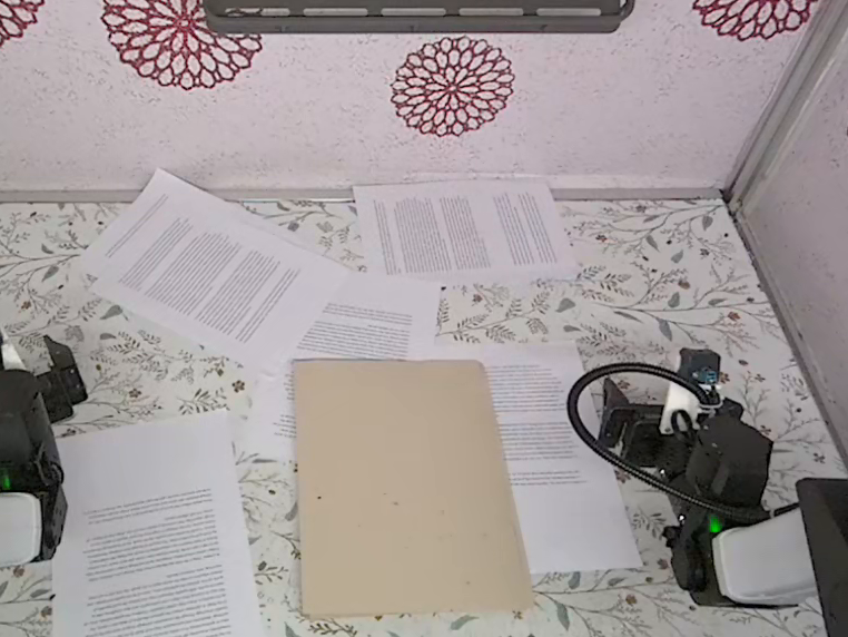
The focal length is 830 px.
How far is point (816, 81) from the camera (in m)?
1.09
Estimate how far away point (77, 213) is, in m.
1.22
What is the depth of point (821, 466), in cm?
96.0
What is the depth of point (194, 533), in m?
0.91
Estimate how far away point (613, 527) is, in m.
0.91
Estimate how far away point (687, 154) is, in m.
1.24
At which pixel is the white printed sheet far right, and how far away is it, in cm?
(492, 233), 119.4 cm
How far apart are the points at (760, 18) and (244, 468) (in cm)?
86.6
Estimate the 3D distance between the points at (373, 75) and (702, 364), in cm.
56.7
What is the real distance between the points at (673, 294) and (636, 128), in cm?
25.1
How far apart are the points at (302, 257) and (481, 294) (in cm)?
25.3
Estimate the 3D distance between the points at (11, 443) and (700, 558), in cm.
60.5
